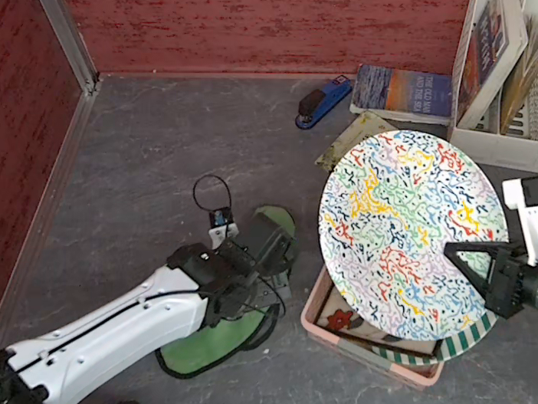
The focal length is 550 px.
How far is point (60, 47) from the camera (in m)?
1.164
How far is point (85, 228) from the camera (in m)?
0.999
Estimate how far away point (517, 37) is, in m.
0.964
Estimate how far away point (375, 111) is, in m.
1.152
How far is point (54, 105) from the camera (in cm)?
114.0
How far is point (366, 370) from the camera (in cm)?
84.3
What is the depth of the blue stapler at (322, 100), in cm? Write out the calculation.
Endpoints: (296, 126), (347, 75)
True size ≈ 15.6 cm
Size in pixels = √((347 - 296)² + (126 - 75)²) = 72 px
Depth = focal length · true size / size in pixels = 550 · 15.6 / 72 = 119.2 cm
